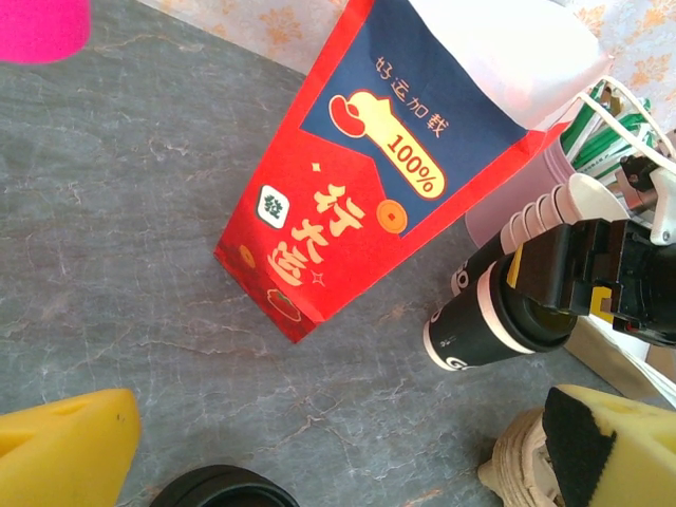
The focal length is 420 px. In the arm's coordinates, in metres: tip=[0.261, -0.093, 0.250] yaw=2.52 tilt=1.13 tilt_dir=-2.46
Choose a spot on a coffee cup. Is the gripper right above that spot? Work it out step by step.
Coffee cup: pixel (485, 318)
Going straight down, the gripper lands at: (165, 490)
Error right in the picture ≈ 0.221 m
Error up in the picture ≈ 0.134 m
Picture right, in the arm's axes = (cos(yaw), sin(yaw)) = (cos(2.52), sin(2.52)) = (-0.813, 0.582)
Picture up, in the arm's axes = (-sin(yaw), cos(yaw)) = (-0.582, -0.813)
Move = error right × picture right + error up × picture up = 0.221 × (-0.813, 0.582) + 0.134 × (-0.582, -0.813) = (-0.258, 0.020) m
Goal = tip + move = (0.261, -0.093) + (-0.258, 0.020) = (0.003, -0.073) m
Distance to move = √((-0.258)² + 0.020²) = 0.259 m
Lined up (within 0.02 m)? 0.259 ≥ 0.02, so no
